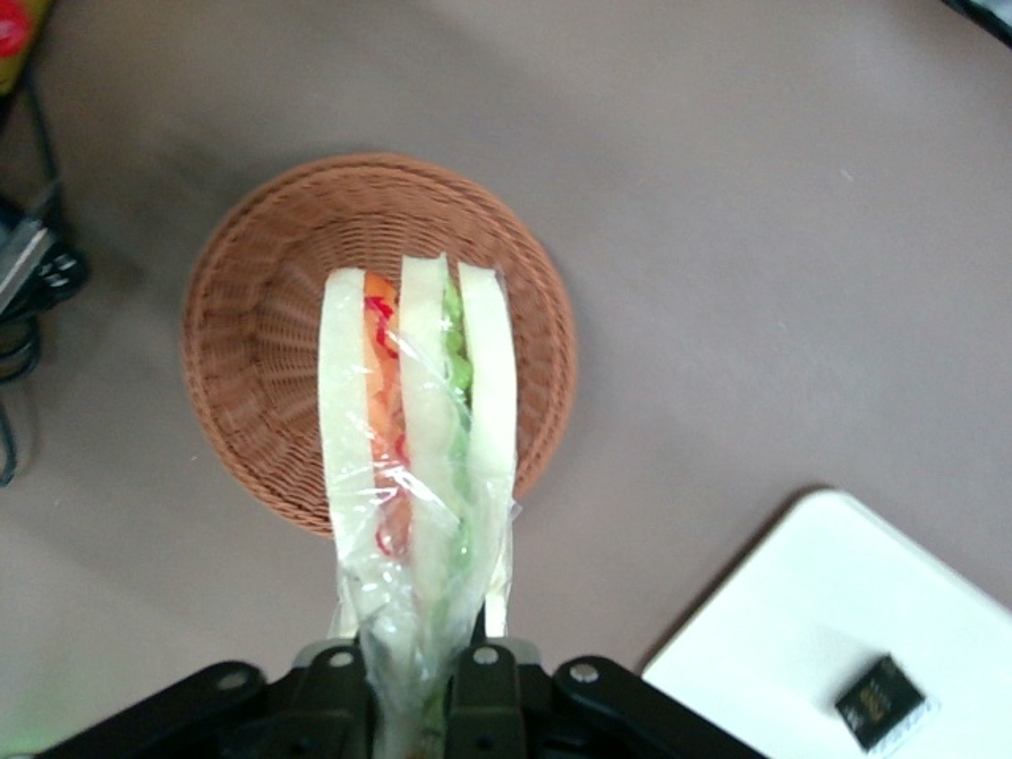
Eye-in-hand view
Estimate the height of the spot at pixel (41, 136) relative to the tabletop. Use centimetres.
Its height is 0.0 centimetres.
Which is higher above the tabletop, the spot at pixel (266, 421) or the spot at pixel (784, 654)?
It's the spot at pixel (266, 421).
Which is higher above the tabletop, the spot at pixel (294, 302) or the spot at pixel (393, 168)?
It's the spot at pixel (393, 168).
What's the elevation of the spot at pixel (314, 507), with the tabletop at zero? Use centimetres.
Its height is 4.7 centimetres.
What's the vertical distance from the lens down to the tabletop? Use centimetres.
The camera is at 49.2 centimetres.
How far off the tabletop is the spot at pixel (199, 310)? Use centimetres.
It's 5.3 centimetres up.
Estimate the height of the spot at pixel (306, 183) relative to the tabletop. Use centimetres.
Its height is 5.6 centimetres.
